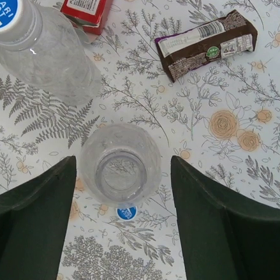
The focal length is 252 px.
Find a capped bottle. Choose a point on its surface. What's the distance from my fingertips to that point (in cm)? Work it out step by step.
Where the fingertips would meet: pixel (122, 162), depth ≈ 14.9 cm
Capped bottle: pixel (39, 50), depth ≈ 15.9 cm
Forward = object depth − fingertip depth = 15.9 − 14.9 = 1.0 cm
Right of the fingertips ≈ -5.3 cm
Down from the fingertips ≈ -6.9 cm
Straight-line distance = √(forward² + right² + down²) = √(1.0² + (-5.3)² + (-6.9)²) = 8.8 cm
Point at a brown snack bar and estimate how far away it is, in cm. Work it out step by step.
Pixel: (208, 40)
Opposite edges: (160, 62), (255, 27)
Apparent span = √((255 − 160)² + (62 − 27)²) = 101 px
Real span ≈ 12.6 cm
Distance = focal length × real span / apparent span = 252 × 12.6 / 101 = 31.4 cm
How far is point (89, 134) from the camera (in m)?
0.34
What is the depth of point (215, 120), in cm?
33.7
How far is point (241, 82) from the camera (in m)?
0.34
